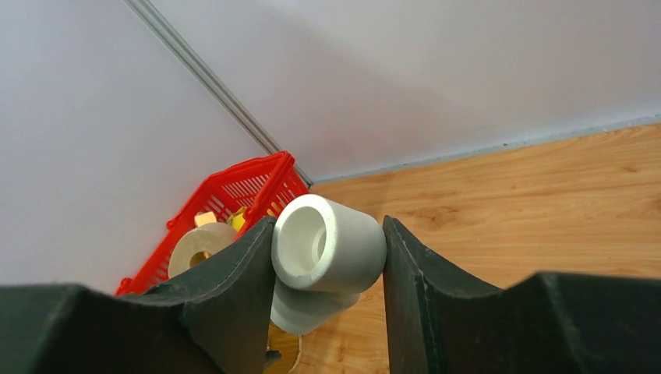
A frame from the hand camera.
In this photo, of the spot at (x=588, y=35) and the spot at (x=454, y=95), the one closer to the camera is the spot at (x=588, y=35).
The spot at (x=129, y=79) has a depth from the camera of 72.3 cm.
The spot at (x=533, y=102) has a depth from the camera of 57.0 cm.
